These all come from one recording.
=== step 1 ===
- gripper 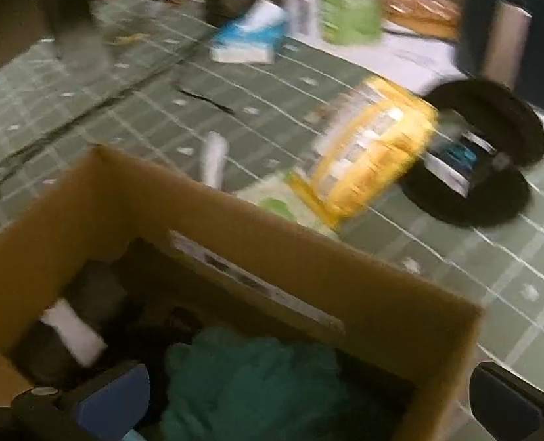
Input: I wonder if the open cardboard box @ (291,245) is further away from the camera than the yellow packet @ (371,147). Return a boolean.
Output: False
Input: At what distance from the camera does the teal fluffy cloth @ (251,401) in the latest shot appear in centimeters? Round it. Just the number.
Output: 25
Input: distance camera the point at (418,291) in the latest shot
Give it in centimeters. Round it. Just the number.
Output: 21
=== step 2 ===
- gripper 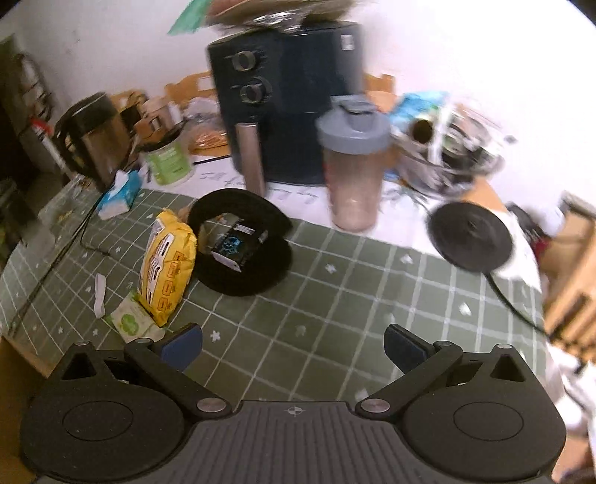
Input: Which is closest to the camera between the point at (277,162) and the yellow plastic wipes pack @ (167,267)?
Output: yellow plastic wipes pack @ (167,267)
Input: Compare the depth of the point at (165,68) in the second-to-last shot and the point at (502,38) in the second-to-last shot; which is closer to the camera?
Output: point at (502,38) in the second-to-last shot
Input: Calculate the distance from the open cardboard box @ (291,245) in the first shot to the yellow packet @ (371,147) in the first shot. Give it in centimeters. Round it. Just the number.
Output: 20
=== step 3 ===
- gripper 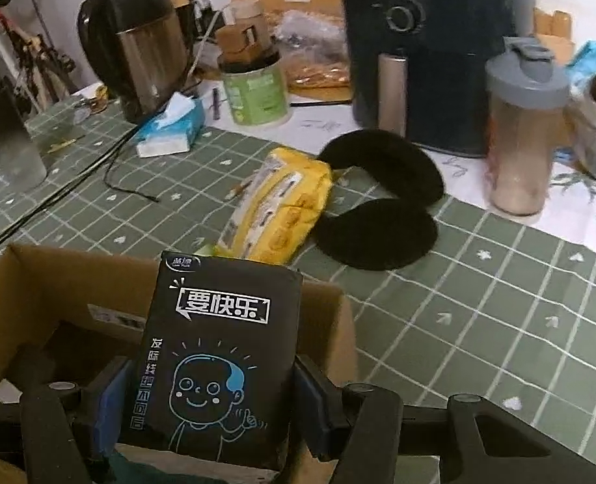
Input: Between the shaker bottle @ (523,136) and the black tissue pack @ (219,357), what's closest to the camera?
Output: black tissue pack
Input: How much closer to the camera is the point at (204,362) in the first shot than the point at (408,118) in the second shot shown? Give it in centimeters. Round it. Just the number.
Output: 8
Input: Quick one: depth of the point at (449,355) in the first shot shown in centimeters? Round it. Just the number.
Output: 21
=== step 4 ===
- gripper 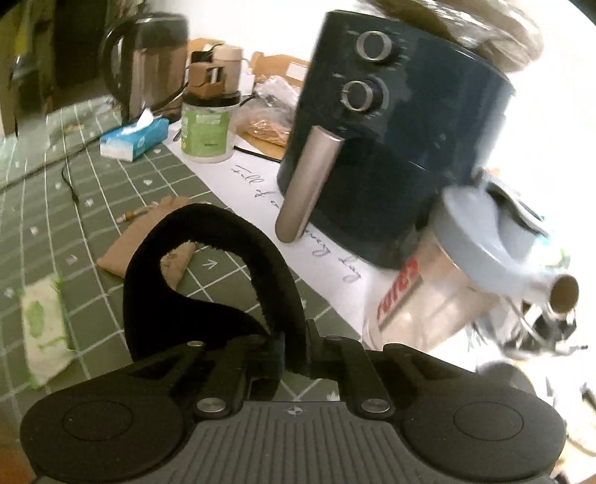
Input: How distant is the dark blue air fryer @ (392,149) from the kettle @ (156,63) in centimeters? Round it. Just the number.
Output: 50
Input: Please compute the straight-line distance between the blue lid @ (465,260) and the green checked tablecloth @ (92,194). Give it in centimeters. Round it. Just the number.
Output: 45
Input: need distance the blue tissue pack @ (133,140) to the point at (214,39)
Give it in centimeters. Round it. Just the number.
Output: 93
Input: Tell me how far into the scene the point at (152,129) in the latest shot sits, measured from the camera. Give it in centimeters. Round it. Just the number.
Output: 42
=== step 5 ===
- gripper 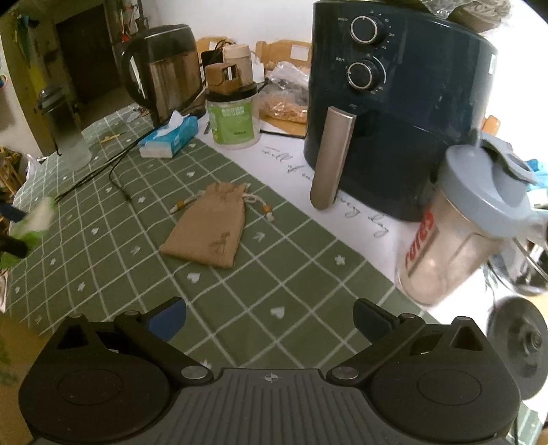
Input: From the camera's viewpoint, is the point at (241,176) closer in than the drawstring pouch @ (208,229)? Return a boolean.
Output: False
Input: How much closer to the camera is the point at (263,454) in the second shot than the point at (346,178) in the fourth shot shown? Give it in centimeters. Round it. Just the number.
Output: 25
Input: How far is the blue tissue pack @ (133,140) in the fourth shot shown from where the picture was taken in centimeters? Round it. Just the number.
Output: 39
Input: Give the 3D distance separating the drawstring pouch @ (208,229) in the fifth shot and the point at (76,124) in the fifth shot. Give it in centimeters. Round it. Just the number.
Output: 48
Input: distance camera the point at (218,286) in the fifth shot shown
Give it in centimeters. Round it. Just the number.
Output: 29
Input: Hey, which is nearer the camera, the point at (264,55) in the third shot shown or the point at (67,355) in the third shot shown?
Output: point at (67,355) in the third shot shown
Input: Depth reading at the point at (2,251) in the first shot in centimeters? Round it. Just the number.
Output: 27
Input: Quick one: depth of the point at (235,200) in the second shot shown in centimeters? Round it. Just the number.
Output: 34
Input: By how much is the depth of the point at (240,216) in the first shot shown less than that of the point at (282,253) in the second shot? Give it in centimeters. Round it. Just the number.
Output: 12
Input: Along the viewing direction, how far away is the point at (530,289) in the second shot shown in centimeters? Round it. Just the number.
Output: 30
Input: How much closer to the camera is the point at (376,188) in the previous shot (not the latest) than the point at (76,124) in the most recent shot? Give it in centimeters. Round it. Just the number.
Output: 16
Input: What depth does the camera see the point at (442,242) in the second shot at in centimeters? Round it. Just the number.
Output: 36
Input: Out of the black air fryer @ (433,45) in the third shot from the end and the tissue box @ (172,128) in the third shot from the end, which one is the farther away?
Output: tissue box
